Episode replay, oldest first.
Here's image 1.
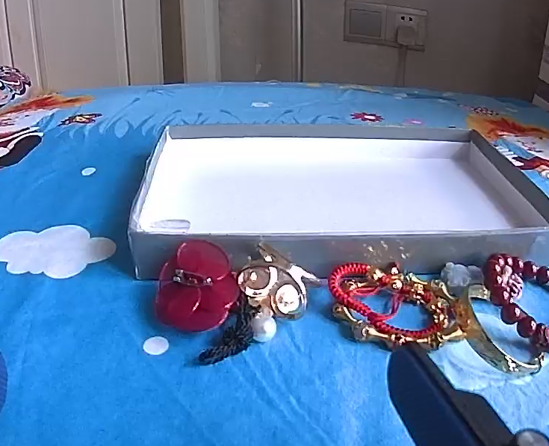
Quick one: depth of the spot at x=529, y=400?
19.3 cm

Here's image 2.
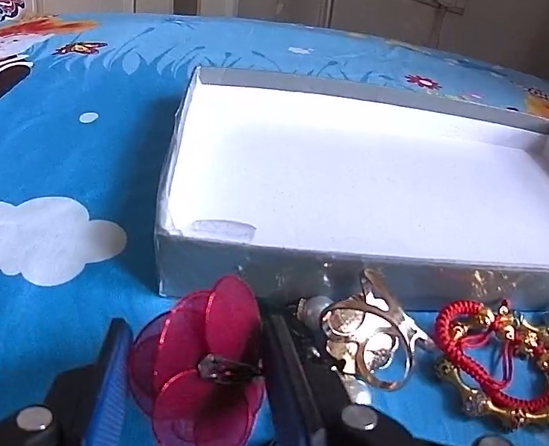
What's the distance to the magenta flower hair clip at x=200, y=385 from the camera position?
9.8 cm

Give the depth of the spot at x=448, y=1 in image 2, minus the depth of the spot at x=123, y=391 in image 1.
57.9 cm

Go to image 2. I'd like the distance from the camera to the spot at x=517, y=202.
27.3 cm

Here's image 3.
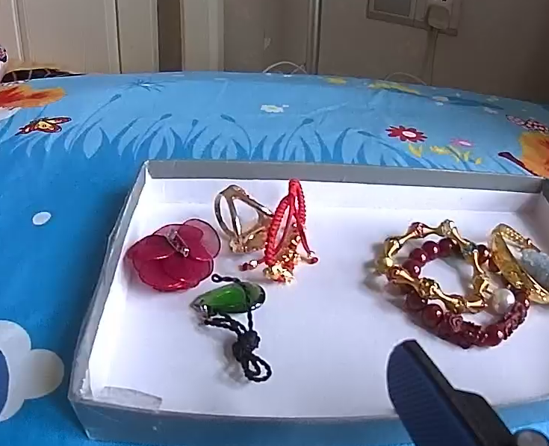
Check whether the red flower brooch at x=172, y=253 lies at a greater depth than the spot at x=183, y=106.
No

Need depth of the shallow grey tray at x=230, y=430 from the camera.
15.4 cm

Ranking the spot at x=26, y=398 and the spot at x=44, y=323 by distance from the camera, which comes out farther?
The spot at x=44, y=323

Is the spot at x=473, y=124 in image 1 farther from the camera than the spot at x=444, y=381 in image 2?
Yes

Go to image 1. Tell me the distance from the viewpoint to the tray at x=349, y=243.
25.6 cm

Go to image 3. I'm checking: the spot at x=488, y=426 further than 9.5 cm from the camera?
No

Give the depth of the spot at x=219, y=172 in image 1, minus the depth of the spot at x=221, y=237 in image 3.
10.7 cm

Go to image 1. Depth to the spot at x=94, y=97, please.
53.1 cm

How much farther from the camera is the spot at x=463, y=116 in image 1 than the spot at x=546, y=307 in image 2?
36.2 cm

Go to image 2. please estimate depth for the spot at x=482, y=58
82.6 cm

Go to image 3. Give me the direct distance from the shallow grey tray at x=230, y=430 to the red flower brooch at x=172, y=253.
9.8 cm

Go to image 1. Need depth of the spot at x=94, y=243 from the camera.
28.8 cm

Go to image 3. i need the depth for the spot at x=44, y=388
17.8 cm

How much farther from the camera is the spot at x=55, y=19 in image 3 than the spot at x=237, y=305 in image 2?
67.4 cm

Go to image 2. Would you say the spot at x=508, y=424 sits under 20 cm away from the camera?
Yes

